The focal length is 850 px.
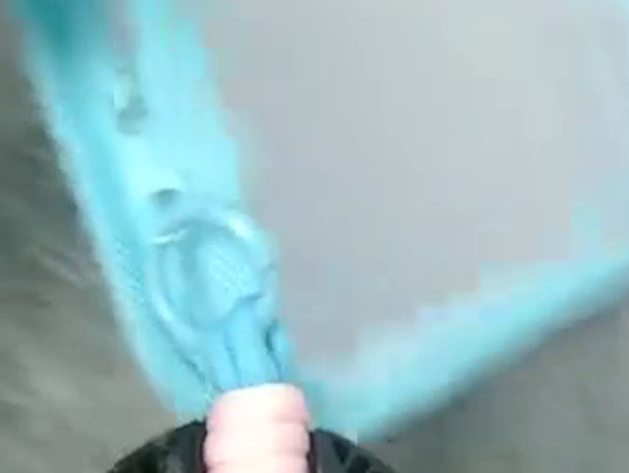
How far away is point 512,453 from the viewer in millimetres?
249

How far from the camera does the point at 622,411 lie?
0.26m

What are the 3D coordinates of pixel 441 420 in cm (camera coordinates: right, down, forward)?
(3.7, 5.4, 24.6)

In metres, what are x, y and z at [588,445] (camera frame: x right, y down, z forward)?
(0.083, 0.064, 0.256)

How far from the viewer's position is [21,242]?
22.8 centimetres

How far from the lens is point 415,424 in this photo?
24.4cm

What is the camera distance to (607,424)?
26.0 centimetres

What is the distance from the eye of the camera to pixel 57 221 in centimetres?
23.1

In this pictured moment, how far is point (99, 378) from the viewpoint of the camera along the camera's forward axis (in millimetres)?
224

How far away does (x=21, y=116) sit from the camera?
0.24 m

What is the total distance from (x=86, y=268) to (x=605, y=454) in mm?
163

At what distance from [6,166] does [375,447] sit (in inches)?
4.99

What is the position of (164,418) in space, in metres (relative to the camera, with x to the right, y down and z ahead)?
(-0.040, 0.049, 0.225)

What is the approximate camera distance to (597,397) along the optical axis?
0.26 metres

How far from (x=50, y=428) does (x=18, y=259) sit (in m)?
0.04
